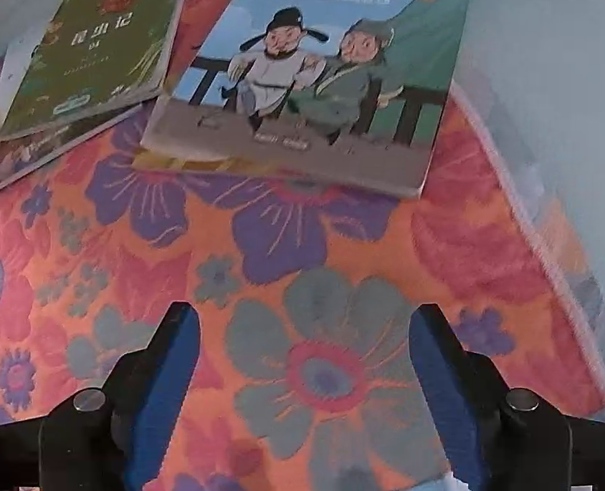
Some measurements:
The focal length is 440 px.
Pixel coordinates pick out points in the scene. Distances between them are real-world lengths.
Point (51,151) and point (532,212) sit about 0.32 m from each other.
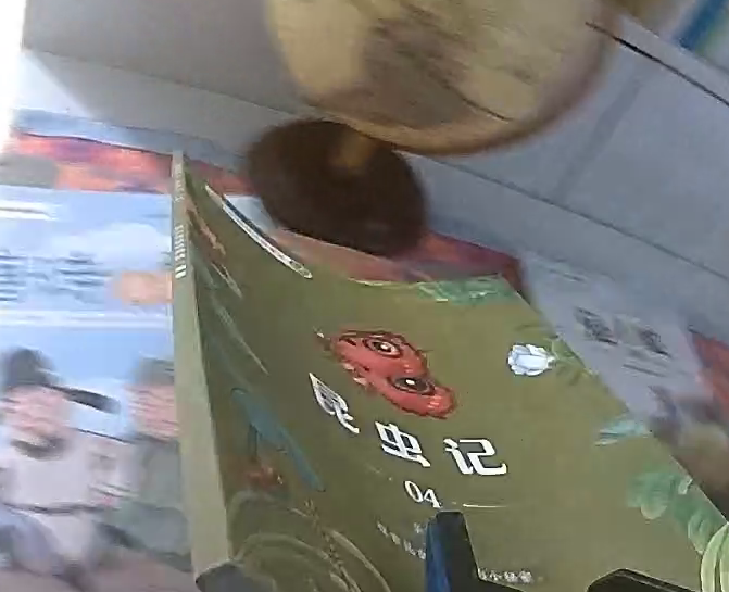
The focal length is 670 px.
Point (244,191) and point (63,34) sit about 0.22 m from each other.
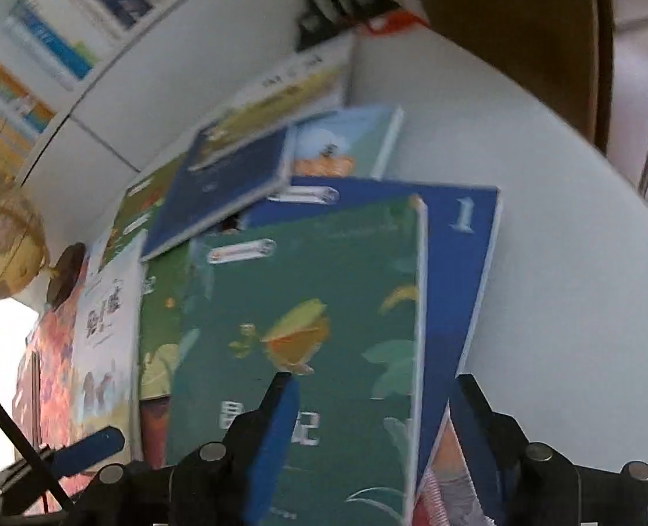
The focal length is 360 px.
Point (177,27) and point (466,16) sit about 0.37 m from each other.
